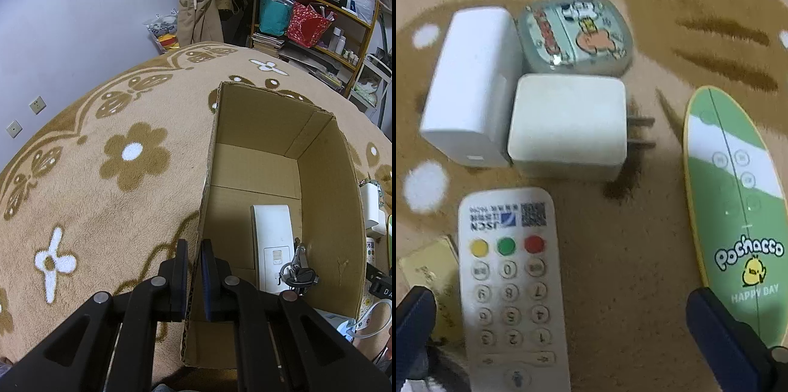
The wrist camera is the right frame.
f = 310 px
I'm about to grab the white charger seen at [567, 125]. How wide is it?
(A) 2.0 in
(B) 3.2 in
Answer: (A) 2.0 in
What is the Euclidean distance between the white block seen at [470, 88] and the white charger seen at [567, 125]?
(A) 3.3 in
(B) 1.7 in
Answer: (B) 1.7 in
